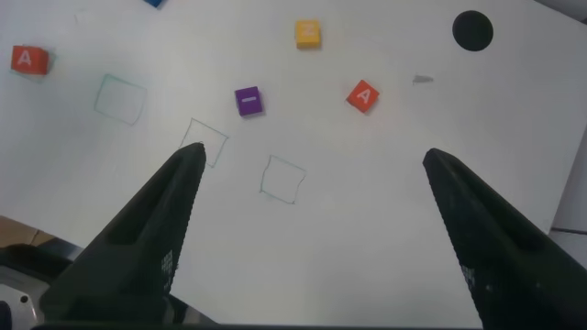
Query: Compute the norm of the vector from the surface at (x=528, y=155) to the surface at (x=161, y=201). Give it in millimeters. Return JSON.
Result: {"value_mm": 489}
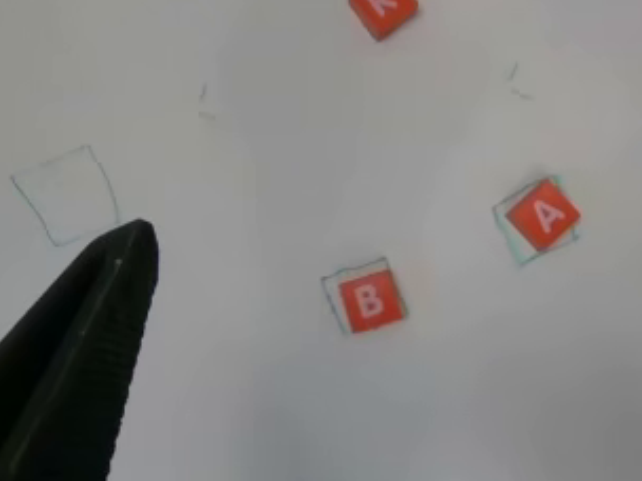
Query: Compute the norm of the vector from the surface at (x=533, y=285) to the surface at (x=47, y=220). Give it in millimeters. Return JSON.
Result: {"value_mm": 289}
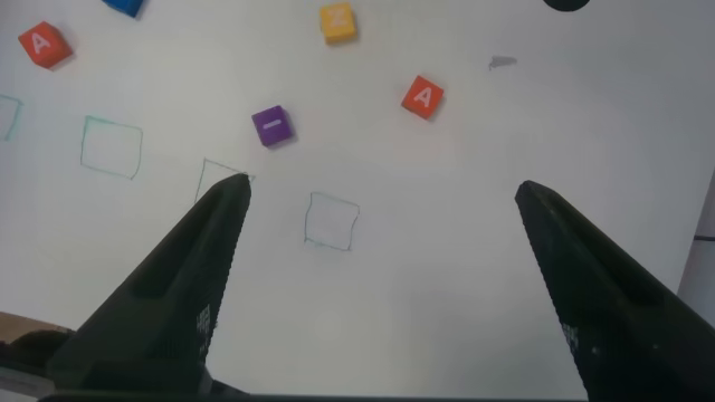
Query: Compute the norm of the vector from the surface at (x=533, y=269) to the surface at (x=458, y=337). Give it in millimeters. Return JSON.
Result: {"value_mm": 103}
